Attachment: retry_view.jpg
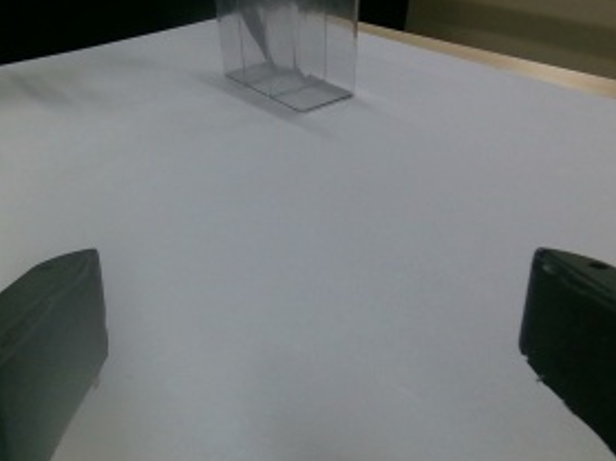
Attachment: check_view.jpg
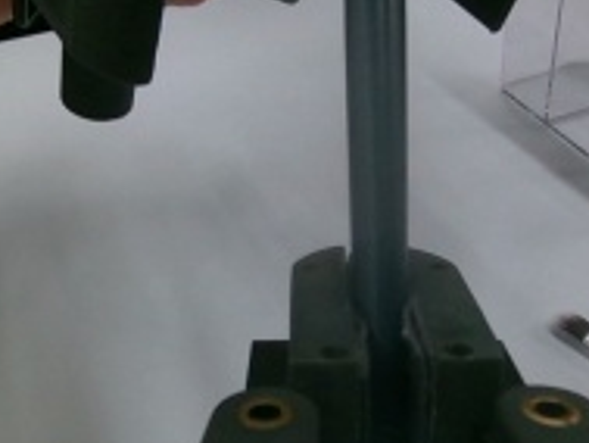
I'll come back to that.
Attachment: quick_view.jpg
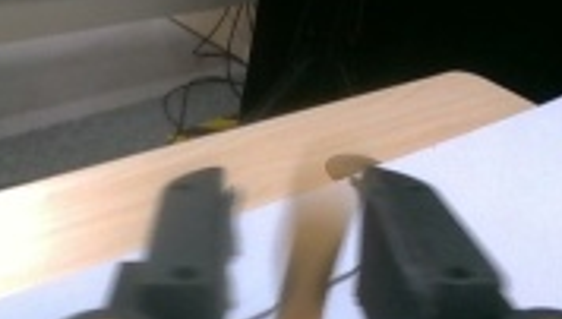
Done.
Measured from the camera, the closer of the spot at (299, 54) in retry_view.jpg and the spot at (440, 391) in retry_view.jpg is the spot at (440, 391) in retry_view.jpg.
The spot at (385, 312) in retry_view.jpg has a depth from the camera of 20.8 centimetres.
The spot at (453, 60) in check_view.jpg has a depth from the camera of 37.5 centimetres.
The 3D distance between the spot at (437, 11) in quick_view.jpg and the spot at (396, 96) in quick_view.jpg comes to 88.7 centimetres.
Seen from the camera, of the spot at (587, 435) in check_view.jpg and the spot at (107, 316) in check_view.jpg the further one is the spot at (107, 316) in check_view.jpg.
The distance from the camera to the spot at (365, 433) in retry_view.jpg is 16.2 centimetres.
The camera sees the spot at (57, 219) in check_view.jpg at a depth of 29.9 centimetres.
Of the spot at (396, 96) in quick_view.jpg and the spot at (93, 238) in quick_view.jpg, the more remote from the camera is the spot at (396, 96) in quick_view.jpg.
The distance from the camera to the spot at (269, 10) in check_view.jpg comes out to 46.1 centimetres.
